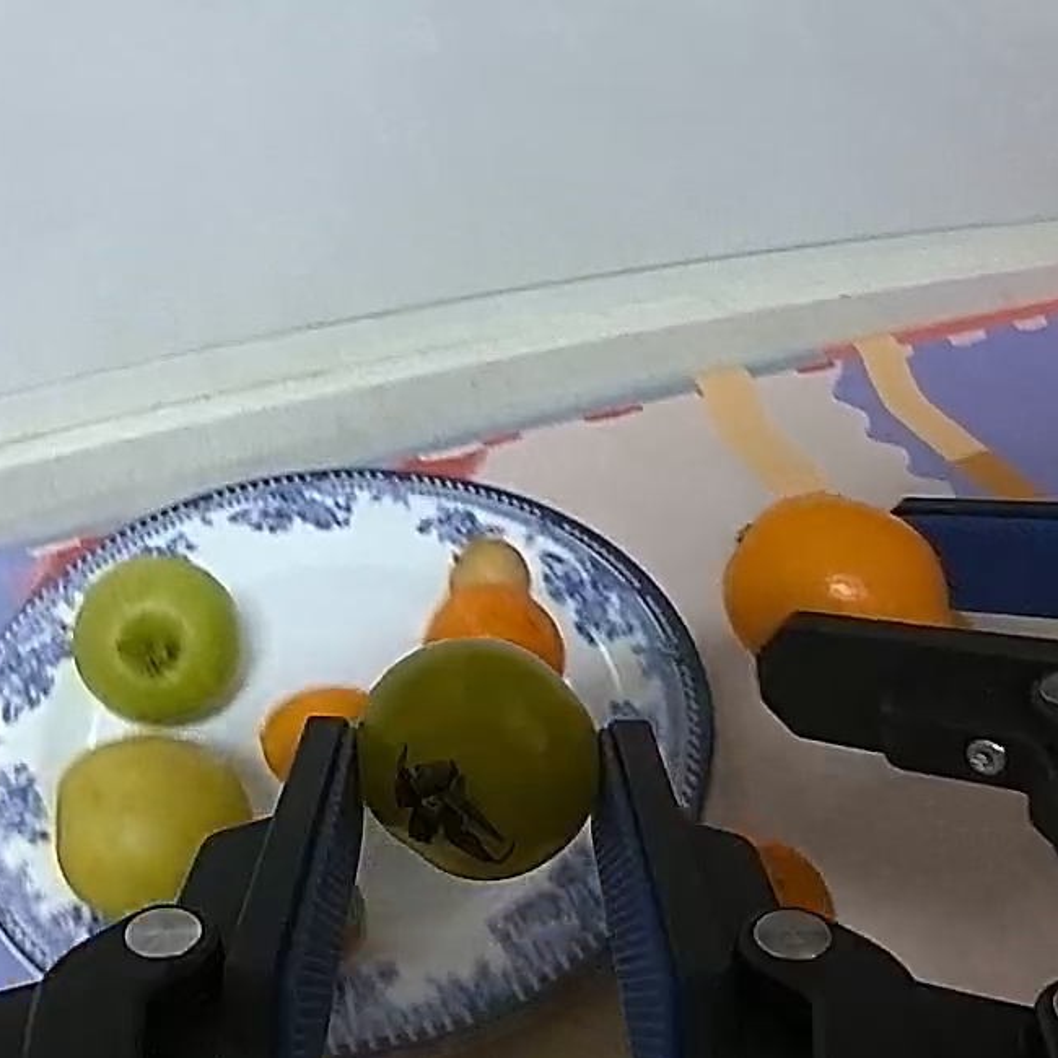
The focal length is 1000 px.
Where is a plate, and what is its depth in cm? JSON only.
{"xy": [337, 567], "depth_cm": 33.8}
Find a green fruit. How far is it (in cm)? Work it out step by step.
Position in the image: (472, 743)
Edge pixels: (358, 759), (596, 759)
Size in the image = 596 - 358 = 238 px
Physical size ≈ 2.8 cm
Distance from the camera = focal length × physical size / size in the image = 1000 × 2.8 / 238 = 11.8 cm
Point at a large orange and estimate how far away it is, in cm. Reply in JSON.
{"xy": [816, 552], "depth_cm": 13.9}
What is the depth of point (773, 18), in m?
0.35
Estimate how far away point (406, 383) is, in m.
0.37
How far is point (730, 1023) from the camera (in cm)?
7.3
